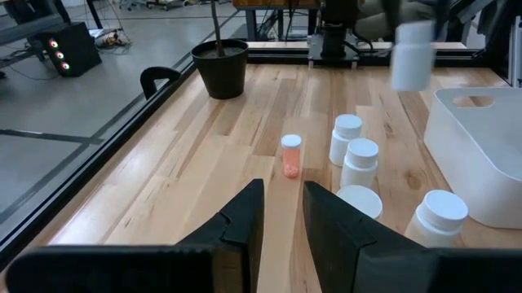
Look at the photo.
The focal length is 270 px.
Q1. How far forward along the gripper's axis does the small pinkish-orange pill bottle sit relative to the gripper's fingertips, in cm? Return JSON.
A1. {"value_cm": 23.5}

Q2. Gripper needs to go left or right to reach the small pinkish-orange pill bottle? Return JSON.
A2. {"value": "right"}

